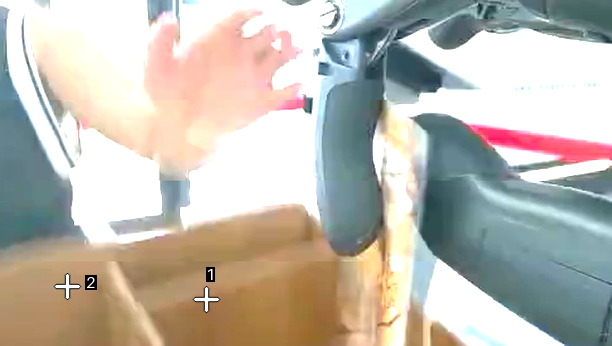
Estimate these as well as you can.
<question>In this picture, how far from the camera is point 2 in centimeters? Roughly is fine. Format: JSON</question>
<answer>{"value_cm": 21}</answer>
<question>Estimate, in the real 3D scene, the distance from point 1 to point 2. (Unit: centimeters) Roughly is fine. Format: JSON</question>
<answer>{"value_cm": 5}</answer>
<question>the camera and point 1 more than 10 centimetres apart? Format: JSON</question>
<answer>{"value": true}</answer>
